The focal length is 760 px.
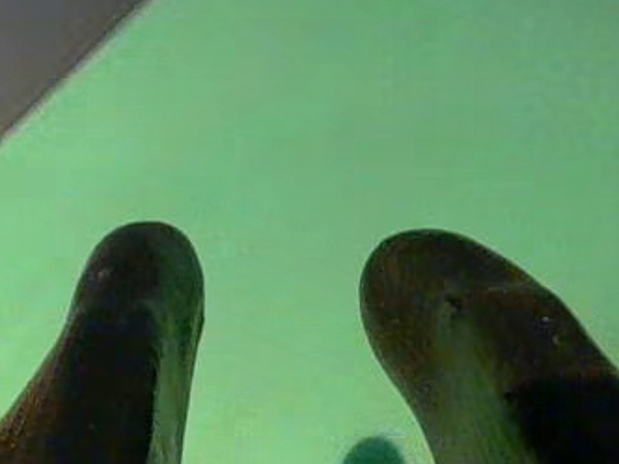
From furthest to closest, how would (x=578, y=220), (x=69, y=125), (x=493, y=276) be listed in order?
(x=69, y=125)
(x=578, y=220)
(x=493, y=276)

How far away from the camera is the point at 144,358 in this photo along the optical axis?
2.63 inches

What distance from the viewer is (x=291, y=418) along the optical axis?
0.185 metres

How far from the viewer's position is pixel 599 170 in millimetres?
225

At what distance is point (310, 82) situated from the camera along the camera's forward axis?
0.268 m

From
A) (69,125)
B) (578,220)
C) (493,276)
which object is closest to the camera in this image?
(493,276)

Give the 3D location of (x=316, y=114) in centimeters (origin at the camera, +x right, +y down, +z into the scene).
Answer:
(0.2, -4.0, 25.7)

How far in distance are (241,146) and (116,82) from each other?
6.8cm

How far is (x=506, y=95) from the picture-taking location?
0.820 feet

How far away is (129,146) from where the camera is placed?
0.261 m

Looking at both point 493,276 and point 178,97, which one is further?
point 178,97

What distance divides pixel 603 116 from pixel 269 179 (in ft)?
0.341

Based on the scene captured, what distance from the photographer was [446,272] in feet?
0.285

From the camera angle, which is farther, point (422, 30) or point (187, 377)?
point (422, 30)

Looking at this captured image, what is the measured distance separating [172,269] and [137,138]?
0.186 metres

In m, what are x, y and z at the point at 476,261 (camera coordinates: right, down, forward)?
(0.019, 0.003, 0.088)

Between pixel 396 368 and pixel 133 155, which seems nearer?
pixel 396 368

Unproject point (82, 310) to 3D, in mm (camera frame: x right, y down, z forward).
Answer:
(-23, 8, 75)

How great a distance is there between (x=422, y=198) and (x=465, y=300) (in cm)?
14.8

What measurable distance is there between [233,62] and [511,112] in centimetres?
10.4

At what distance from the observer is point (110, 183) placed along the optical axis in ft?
0.820

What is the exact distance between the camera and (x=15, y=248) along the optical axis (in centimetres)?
23.7

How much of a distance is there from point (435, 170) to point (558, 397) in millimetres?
170
